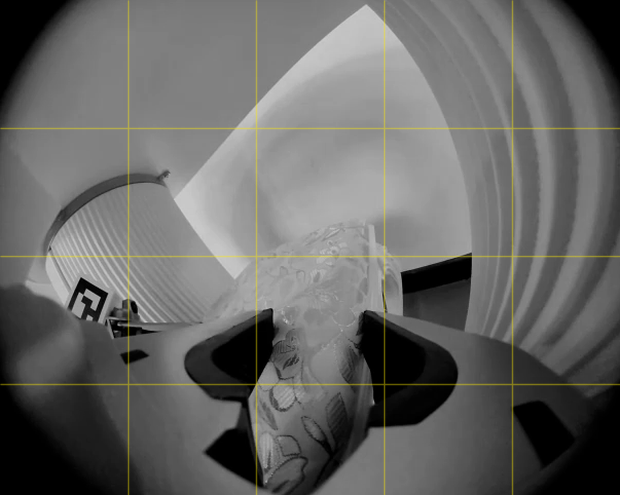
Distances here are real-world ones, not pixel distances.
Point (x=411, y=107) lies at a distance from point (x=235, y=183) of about 0.559m.
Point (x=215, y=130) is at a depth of 0.298m.
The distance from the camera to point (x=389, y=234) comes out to 0.411m.
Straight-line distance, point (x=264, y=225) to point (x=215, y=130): 0.339m.
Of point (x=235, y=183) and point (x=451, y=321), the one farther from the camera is point (x=235, y=183).
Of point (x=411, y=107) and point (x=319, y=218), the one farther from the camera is point (x=319, y=218).
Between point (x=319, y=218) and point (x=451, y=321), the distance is 0.490m.
